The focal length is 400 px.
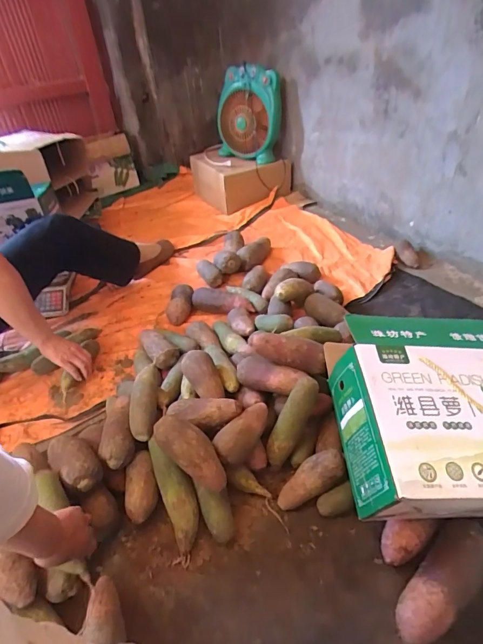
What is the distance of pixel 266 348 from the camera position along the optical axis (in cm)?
83.9

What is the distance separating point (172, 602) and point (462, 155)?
1.26 metres

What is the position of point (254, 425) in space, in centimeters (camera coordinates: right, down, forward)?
(2.6, 20.3, 78.7)

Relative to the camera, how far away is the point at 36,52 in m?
1.35

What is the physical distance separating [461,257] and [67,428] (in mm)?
1221

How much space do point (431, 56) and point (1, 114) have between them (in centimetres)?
136.8

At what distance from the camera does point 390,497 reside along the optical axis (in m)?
0.57

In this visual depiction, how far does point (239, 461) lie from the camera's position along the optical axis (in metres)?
0.79

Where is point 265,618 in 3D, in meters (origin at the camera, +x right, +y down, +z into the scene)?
(0.039, 0.479, 0.647)

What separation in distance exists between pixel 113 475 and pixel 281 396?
1.230 feet

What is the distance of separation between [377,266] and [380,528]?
86.8 centimetres

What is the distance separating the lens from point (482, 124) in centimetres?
103.6

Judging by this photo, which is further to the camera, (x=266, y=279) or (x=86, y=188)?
(x=86, y=188)

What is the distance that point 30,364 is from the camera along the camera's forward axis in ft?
3.46

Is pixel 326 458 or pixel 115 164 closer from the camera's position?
pixel 326 458

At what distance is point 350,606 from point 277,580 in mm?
121

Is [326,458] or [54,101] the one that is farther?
[54,101]

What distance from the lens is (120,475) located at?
79.7 cm

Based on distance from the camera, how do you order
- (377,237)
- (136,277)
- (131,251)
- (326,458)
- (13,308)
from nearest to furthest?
1. (326,458)
2. (13,308)
3. (131,251)
4. (136,277)
5. (377,237)

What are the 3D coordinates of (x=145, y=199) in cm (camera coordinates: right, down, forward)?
(-42.4, -54.1, 177.4)

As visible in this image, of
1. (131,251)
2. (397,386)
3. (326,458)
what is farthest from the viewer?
(131,251)

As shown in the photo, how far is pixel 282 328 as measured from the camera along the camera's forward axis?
3.330ft

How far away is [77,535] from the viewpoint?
1.950 feet
